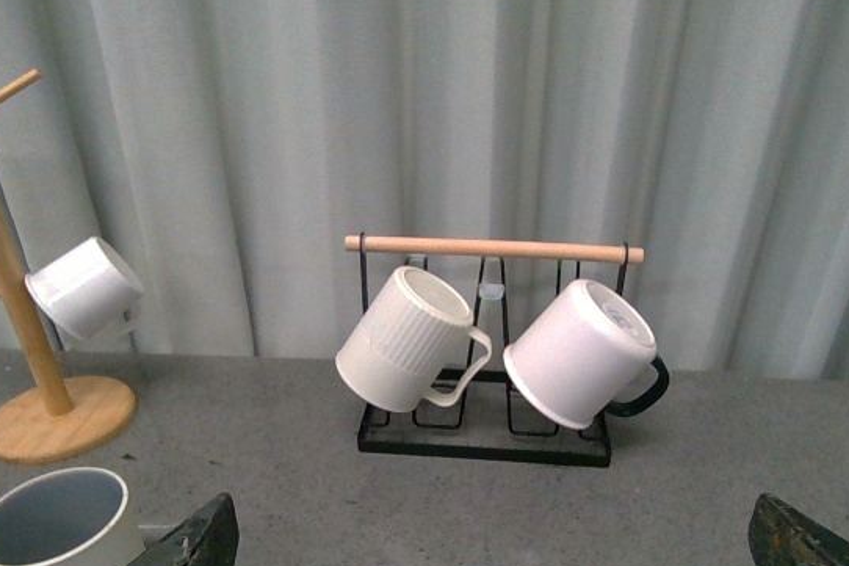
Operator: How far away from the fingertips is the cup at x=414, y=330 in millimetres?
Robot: roughly 380 millimeters
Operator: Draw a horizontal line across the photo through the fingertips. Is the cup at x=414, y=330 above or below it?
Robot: above
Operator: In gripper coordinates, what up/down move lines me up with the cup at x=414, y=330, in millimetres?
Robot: down 143 millimeters
